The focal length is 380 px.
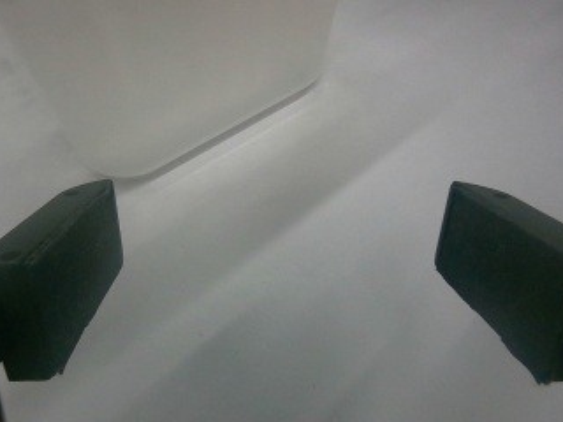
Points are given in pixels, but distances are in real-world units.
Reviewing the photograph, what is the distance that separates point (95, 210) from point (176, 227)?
6.4cm

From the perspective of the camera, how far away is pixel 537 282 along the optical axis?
0.243ft

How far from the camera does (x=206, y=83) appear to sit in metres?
0.150

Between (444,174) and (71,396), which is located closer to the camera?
(71,396)

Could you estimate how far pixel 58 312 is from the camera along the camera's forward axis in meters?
0.069

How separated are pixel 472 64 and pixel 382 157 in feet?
0.337

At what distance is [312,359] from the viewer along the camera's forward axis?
11.7cm

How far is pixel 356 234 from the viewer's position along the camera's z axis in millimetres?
148

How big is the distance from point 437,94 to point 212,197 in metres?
0.135

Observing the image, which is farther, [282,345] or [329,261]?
[329,261]

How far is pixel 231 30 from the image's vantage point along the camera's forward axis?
0.462 ft

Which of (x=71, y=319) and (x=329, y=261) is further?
(x=329, y=261)

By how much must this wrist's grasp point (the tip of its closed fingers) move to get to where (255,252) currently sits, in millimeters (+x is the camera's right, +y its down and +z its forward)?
(-11, 9, 28)

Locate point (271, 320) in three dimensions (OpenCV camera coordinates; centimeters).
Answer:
(-0.3, 3.6, 12.5)

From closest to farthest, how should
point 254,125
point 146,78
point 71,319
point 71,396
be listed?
1. point 71,319
2. point 71,396
3. point 146,78
4. point 254,125

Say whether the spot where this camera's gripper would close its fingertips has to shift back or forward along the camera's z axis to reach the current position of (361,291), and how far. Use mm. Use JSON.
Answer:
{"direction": "forward", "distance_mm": 20}

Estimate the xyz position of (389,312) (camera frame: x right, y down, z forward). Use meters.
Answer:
(0.035, 0.033, 0.128)

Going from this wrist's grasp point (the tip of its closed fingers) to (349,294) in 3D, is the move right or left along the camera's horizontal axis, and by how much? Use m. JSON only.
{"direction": "right", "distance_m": 0.021}

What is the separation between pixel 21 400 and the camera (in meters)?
0.105

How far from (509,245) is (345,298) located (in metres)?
0.061

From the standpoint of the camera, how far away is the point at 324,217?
0.153 metres

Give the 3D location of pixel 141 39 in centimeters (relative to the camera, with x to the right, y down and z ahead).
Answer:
(-4.5, -5.5, 11.8)

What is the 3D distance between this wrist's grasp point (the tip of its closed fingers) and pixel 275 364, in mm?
41

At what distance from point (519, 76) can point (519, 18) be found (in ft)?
0.253

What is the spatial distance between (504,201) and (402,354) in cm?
5.7

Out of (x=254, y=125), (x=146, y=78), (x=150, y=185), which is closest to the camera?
(x=146, y=78)

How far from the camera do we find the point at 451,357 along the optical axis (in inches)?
4.70
